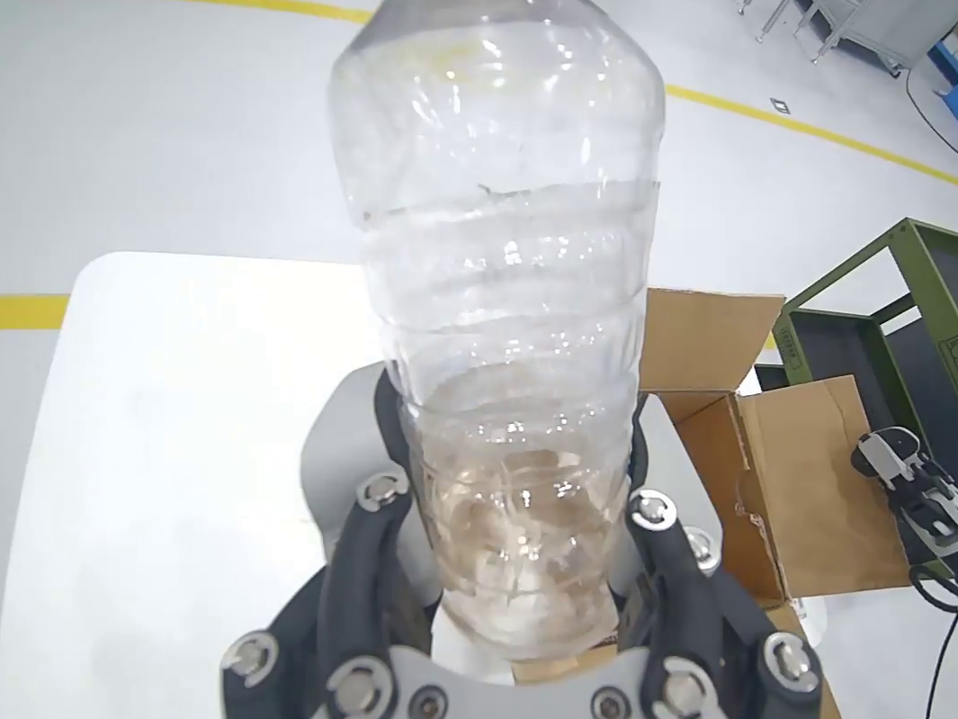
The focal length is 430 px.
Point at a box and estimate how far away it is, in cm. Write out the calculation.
Position in the image: (804, 524)
Endpoints: (706, 293), (842, 591)
Apparent size = sqrt((842 - 706)**2 + (591 - 293)**2) = 328 px
Real size ~ 33.4 cm
Distance = focal length * real size / apparent size = 430 * 33.4 / 328 = 43.8 cm
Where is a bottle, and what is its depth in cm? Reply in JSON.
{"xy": [496, 118], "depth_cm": 7.6}
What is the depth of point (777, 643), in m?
0.072
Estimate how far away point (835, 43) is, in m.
2.996
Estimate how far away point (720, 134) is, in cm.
217.3
